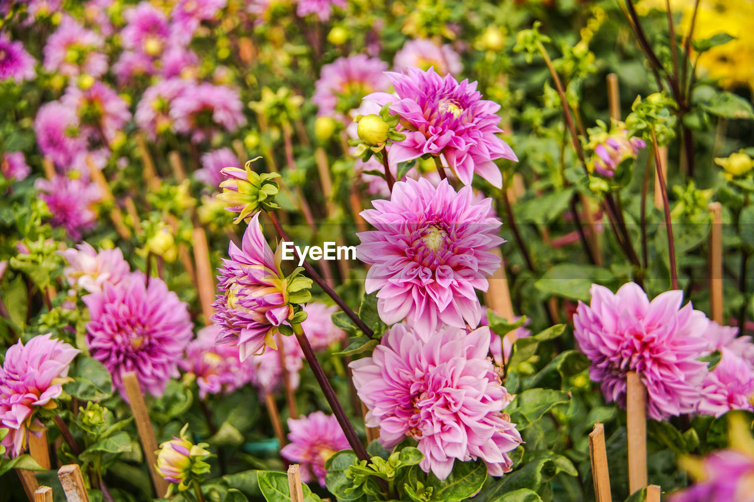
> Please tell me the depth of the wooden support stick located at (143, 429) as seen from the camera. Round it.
~28 inches
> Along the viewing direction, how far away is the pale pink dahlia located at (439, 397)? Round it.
~22 inches
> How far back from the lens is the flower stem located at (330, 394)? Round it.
~23 inches
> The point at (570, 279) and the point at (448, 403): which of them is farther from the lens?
the point at (570, 279)
